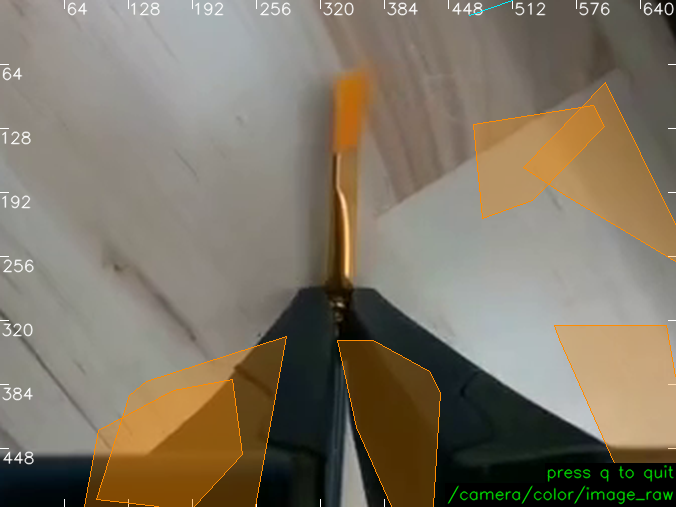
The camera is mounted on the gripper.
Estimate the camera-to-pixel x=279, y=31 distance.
9.5 cm.
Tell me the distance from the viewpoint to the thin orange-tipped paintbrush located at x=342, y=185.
10.3 cm.
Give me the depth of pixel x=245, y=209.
10.4 cm.
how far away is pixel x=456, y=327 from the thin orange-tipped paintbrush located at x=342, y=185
3.1 cm.
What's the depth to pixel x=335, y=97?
9.9 cm.
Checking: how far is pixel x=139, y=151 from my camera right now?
10.0 cm.
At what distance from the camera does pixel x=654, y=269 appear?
11.0 cm.
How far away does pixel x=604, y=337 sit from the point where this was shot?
11.4 cm.
